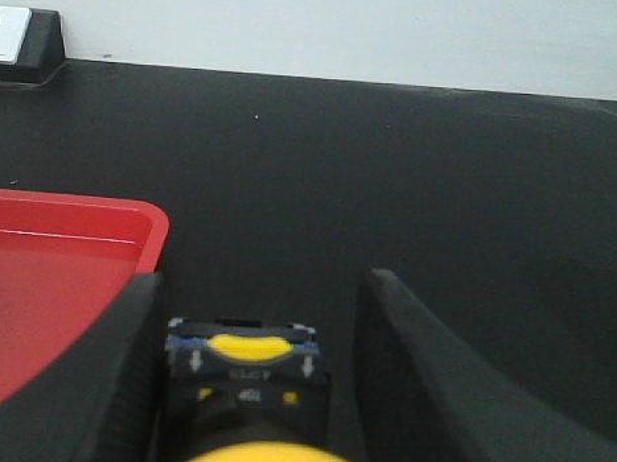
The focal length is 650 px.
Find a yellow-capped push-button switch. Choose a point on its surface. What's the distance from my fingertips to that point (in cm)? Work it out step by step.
Where the fingertips would meet: pixel (260, 320), depth ≈ 12.0 cm
Yellow-capped push-button switch: pixel (245, 349), depth ≈ 10.6 cm
Forward = object depth - fingertip depth = 10.6 - 12.0 = -1.4 cm
Right of the fingertips ≈ -0.3 cm
Down from the fingertips ≈ 0.1 cm
Total distance = √(forward² + right² + down²) = √((-1.4)² + (-0.3)² + 0.1²) = 1.4 cm
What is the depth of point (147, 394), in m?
0.10
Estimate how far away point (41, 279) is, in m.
0.53
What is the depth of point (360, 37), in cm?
86.7
